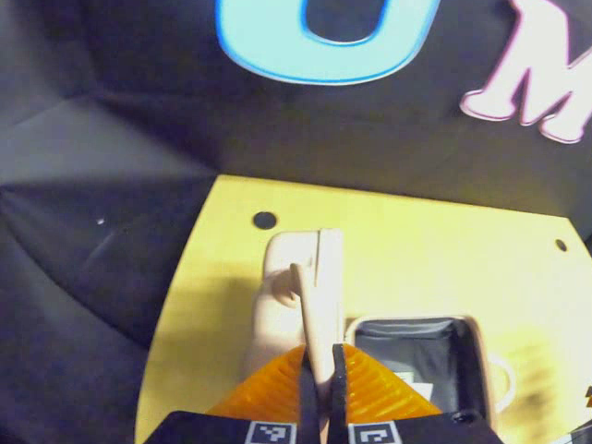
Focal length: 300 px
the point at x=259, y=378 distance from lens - 107 mm
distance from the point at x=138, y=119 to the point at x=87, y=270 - 391 mm
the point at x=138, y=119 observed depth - 529 mm
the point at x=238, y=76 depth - 410 mm
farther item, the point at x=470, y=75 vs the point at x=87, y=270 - the point at x=87, y=270
